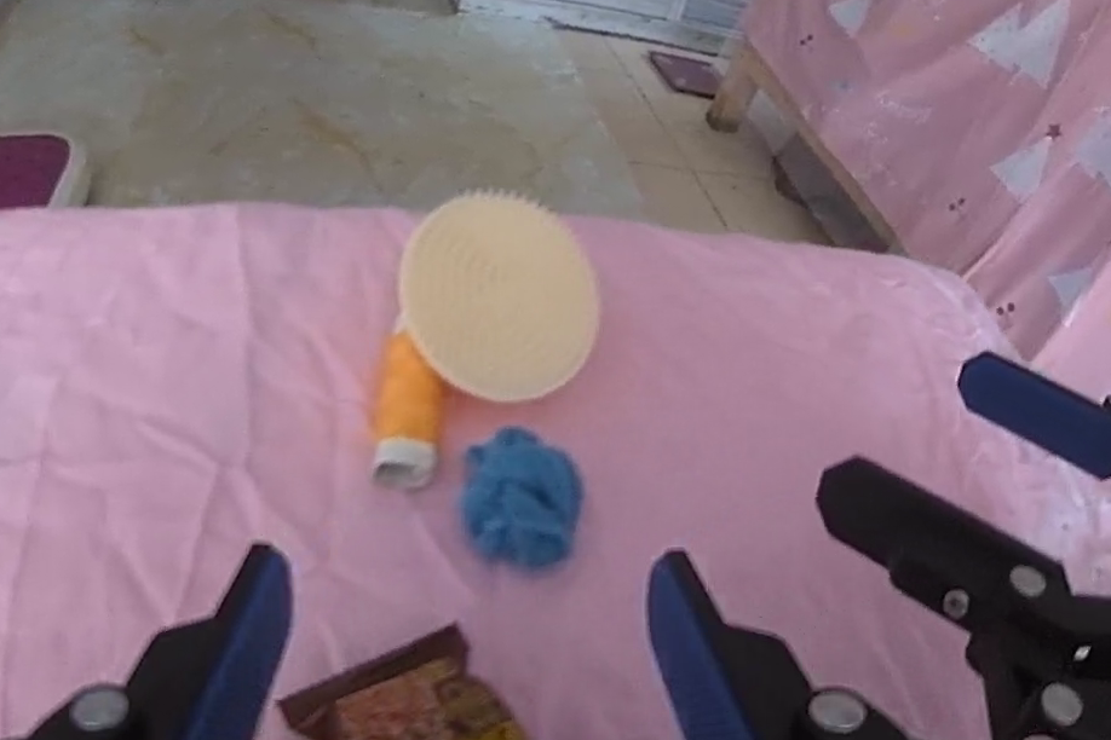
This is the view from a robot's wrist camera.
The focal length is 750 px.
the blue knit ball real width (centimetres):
3.0
